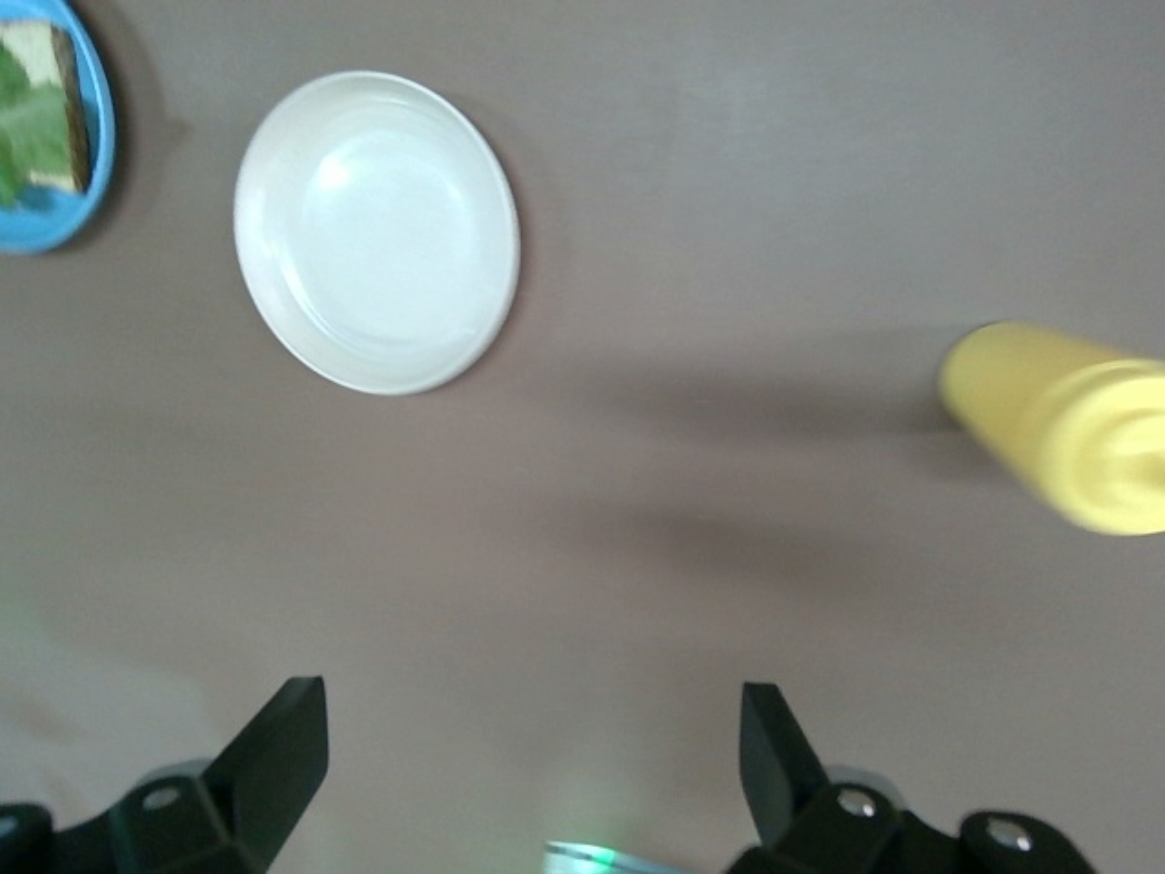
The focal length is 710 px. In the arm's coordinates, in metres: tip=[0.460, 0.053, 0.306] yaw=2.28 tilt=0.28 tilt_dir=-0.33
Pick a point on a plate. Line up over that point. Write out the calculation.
Plate: at (377, 217)
Going straight down, the gripper lands at: (682, 411)
Error right in the picture ≈ -0.202 m
Error up in the picture ≈ 0.126 m
Picture right, in the arm's axes = (cos(yaw), sin(yaw)) = (cos(2.28), sin(2.28)) = (-0.651, 0.759)
Picture up, in the arm's axes = (-sin(yaw), cos(yaw)) = (-0.759, -0.651)
Move = error right · picture right + error up · picture up = -0.202 · (-0.651, 0.759) + 0.126 · (-0.759, -0.651) = (0.036, -0.235) m
Target = tip + move = (0.460, 0.053) + (0.036, -0.235) = (0.496, -0.182) m
Length of the move = √(0.036² + (-0.235)²) = 0.238 m
Already lined up (within 0.02 m)? 0.238 ≥ 0.02, so no
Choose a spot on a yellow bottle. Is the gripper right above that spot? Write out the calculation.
Yellow bottle: at (1065, 408)
Going straight down, the gripper lands at: (682, 411)
Error right in the picture ≈ 0.161 m
Error up in the picture ≈ 0.041 m
Picture right, in the arm's axes = (cos(yaw), sin(yaw)) = (cos(2.28), sin(2.28)) = (-0.651, 0.759)
Picture up, in the arm's axes = (-sin(yaw), cos(yaw)) = (-0.759, -0.651)
Move = error right · picture right + error up · picture up = 0.161 · (-0.651, 0.759) + 0.041 · (-0.759, -0.651) = (-0.136, 0.096) m
Target = tip + move = (0.460, 0.053) + (-0.136, 0.096) = (0.324, 0.149) m
Length of the move = √((-0.136)² + 0.096²) = 0.166 m
Lined up (within 0.02 m)? 0.166 ≥ 0.02, so no
